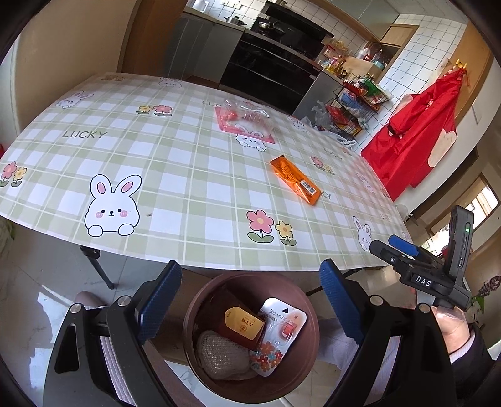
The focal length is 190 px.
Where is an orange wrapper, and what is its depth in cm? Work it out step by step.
Position in the image: (294, 180)
Edge pixels: (274, 159), (317, 200)
Span in pixels = √((317 − 274)² + (200 − 159)²) = 59 px
Physical span ≈ 12.1 cm
Distance from the camera = focal length × physical span ÷ span in pixels = 190 × 12.1 ÷ 59 = 39.0 cm
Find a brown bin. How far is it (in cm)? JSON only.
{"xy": [188, 322], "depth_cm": 23.5}
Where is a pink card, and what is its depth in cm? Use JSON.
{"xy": [245, 123], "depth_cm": 44.4}
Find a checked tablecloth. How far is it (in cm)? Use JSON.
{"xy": [175, 163], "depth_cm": 27.1}
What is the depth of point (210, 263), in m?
0.20
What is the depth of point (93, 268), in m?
0.49
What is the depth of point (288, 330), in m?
0.33
